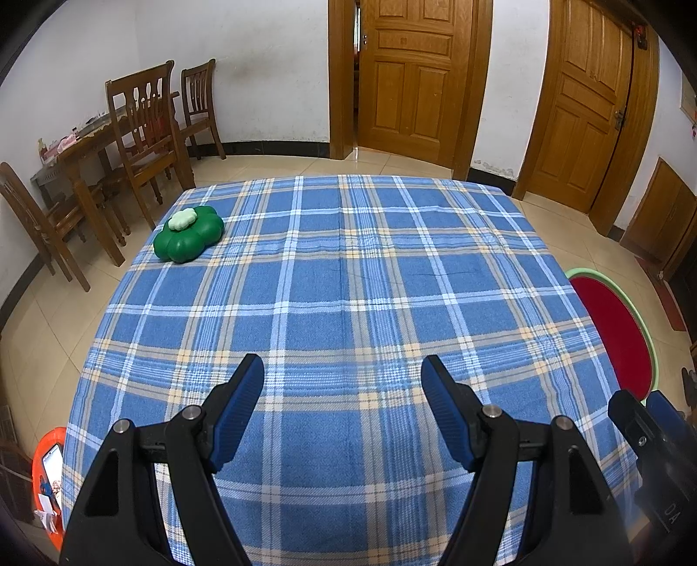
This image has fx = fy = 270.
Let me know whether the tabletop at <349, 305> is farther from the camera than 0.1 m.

yes

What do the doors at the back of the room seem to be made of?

Brown wood

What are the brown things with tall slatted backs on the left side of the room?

Wooden chairs

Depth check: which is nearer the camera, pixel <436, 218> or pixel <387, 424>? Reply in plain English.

Pixel <387, 424> sits closer.

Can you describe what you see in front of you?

I see black and blue gripper fingers over a surface covered with a blue plaid cloth, with a rounded green object on it, and wooden chairs and doors on a tiled floor behind.

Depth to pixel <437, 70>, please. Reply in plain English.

Looks like 1.269 m.

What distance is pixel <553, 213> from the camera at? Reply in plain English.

1.432 m or so.

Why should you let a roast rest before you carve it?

Resting helps the meat hold on to its juices, so less runs out when it's cut.

